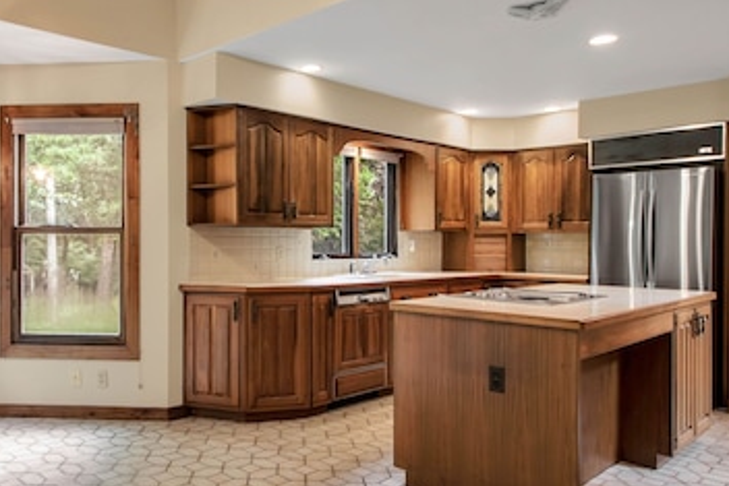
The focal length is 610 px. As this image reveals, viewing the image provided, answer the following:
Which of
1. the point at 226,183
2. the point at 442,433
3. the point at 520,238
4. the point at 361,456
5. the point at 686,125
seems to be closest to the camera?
the point at 442,433

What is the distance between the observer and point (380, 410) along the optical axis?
4.68m

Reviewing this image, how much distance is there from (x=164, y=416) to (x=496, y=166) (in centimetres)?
442

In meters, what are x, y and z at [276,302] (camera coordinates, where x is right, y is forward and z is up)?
(-0.63, 4.19, -0.42)

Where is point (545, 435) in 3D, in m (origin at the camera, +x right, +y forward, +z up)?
(0.73, 2.75, -0.81)

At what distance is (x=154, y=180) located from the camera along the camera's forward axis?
411 centimetres

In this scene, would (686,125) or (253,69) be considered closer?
(253,69)

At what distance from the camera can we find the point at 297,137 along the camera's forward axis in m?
4.75

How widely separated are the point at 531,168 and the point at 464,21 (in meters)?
3.26

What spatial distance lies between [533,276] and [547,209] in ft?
2.44

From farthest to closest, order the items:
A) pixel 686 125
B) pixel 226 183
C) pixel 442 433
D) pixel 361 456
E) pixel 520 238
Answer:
1. pixel 520 238
2. pixel 686 125
3. pixel 226 183
4. pixel 361 456
5. pixel 442 433

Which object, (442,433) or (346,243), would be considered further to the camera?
(346,243)

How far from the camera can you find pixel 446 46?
13.8 ft

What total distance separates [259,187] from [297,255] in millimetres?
942

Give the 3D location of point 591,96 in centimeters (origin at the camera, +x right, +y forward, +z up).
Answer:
(191, 580, 129)

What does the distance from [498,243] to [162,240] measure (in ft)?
13.1

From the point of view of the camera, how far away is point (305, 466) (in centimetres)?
338

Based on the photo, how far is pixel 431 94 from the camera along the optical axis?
223 inches

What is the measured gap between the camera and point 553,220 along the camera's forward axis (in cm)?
658

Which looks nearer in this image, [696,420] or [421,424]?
[421,424]

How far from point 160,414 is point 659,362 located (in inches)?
121

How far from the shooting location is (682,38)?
424 centimetres

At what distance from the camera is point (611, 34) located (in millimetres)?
4096
